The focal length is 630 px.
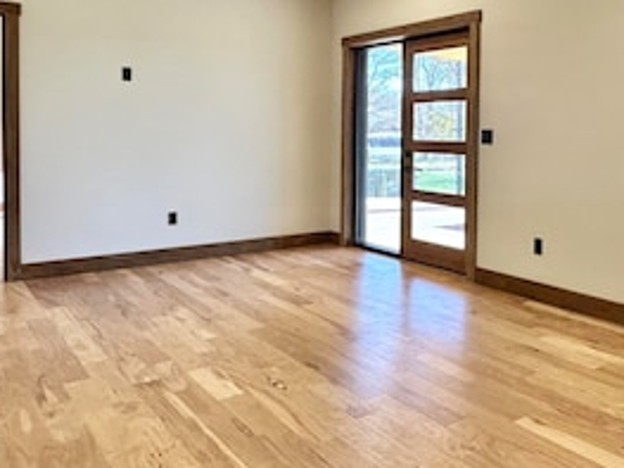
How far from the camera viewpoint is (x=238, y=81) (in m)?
6.02

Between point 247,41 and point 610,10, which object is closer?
point 610,10

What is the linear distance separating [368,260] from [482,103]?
1.91 metres

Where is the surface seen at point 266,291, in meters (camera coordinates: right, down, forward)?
(-0.29, 0.39, 4.84)

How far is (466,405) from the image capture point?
9.13 ft

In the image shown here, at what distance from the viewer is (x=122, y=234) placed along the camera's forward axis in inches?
226

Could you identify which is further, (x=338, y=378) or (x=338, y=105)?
(x=338, y=105)

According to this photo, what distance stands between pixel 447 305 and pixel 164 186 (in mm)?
2825

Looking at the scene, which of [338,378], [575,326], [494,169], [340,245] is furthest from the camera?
[340,245]

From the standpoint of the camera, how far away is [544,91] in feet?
13.6

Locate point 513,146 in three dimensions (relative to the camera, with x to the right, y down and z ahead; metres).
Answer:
(1.51, -0.66, 4.47)

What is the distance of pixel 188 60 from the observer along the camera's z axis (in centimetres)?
574

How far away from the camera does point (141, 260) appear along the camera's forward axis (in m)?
5.82

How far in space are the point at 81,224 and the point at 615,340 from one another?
165 inches

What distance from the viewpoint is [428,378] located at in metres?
3.09

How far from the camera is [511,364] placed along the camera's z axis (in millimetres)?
3219

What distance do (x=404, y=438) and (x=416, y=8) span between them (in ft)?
12.7

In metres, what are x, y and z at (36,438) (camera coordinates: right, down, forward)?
(-1.01, 0.75, 2.72)

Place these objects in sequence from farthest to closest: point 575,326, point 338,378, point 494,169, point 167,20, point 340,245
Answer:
point 340,245 → point 167,20 → point 494,169 → point 575,326 → point 338,378

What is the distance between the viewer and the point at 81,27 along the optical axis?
5.30m

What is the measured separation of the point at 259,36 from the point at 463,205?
103 inches

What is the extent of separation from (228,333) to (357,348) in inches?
31.0

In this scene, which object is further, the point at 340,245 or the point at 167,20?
the point at 340,245
